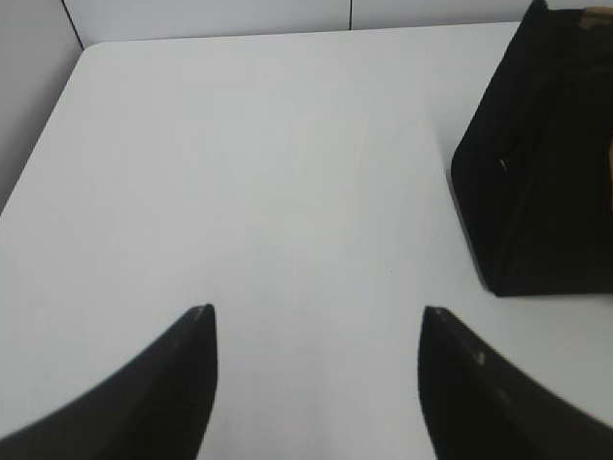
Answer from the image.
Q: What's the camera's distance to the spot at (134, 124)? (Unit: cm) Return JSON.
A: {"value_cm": 58.3}
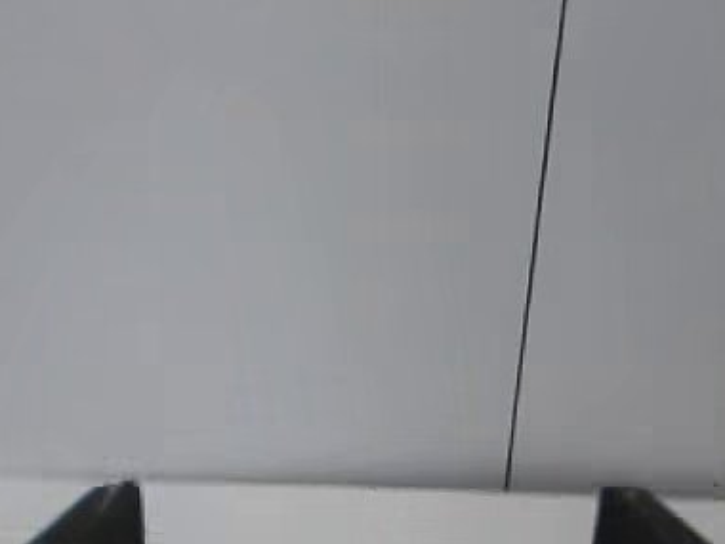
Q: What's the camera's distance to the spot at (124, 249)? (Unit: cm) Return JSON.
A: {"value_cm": 57.8}
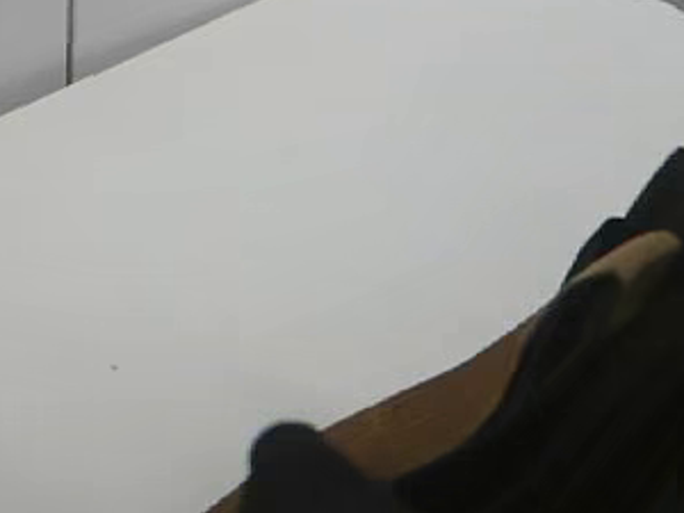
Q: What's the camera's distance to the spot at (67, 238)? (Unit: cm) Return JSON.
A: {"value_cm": 55.1}
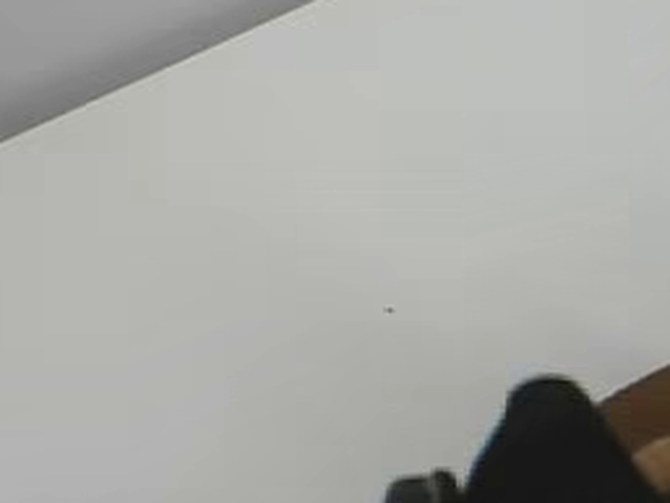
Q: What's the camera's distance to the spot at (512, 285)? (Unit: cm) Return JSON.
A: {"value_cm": 51.7}
